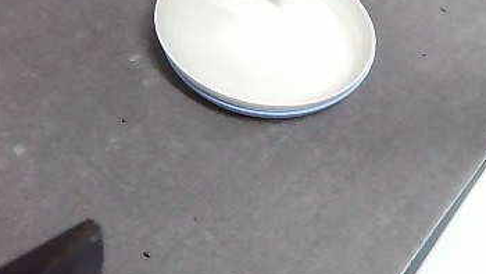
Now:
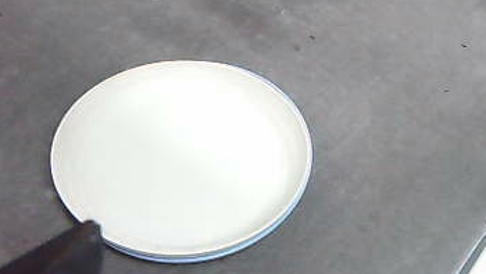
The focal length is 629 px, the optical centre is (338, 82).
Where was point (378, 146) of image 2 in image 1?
[355, 108]
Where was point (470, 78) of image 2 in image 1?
[448, 42]
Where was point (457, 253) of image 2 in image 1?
[431, 215]
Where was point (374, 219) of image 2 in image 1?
[349, 180]
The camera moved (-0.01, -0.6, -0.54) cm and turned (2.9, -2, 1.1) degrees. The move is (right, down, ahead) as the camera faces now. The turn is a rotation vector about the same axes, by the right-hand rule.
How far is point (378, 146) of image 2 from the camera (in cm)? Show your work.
In image 1: (355, 108)
Lens distortion: small
With the camera's turn undone = (355, 108) rotated by (-2.9, 2, -1.1) degrees = (378, 140)
Parallax in y = 140 - 146 = -6 px, too small to triangulate
Estimated depth: about 57.9 cm
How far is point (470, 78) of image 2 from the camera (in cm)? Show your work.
In image 1: (448, 42)
Lens distortion: small
With the camera's turn undone = (448, 42) rotated by (-2.9, 2, -1.1) degrees = (470, 71)
Parallax in y = 71 - 78 = -7 px, too small to triangulate
Estimated depth: about 65.3 cm
